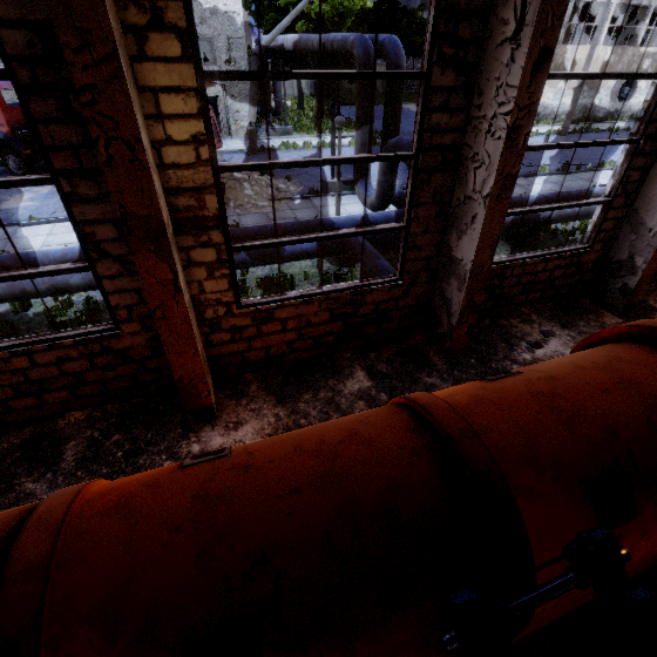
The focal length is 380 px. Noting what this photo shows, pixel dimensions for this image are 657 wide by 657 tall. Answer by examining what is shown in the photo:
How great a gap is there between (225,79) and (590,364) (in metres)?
4.97

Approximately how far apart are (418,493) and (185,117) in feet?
14.6

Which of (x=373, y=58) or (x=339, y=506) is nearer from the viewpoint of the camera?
(x=339, y=506)

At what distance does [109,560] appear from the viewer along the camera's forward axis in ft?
7.71

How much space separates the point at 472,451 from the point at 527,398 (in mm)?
919

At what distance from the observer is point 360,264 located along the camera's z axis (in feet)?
28.8

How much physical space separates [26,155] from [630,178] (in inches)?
823

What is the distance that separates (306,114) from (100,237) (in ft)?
101

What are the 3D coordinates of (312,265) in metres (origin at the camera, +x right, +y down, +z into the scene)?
(-0.44, -1.81, 10.84)

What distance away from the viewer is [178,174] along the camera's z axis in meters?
4.52

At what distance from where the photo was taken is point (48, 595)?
2196mm

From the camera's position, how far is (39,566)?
228 centimetres

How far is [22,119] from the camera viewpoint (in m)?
15.8

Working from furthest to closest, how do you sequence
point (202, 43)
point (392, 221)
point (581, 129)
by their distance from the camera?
point (202, 43), point (581, 129), point (392, 221)

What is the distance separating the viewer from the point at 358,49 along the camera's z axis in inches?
422

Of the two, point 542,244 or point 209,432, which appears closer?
point 209,432

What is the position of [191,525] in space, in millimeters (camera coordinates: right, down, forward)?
(-894, 1290, 2506)

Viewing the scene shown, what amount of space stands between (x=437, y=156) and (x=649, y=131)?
4.30 m

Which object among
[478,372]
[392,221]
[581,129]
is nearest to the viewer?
[478,372]

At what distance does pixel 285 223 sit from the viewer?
9.98m

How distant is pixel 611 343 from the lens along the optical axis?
458cm

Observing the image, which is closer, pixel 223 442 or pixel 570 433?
pixel 570 433

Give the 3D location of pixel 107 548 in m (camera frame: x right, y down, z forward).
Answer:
(-1.38, 1.37, 2.40)
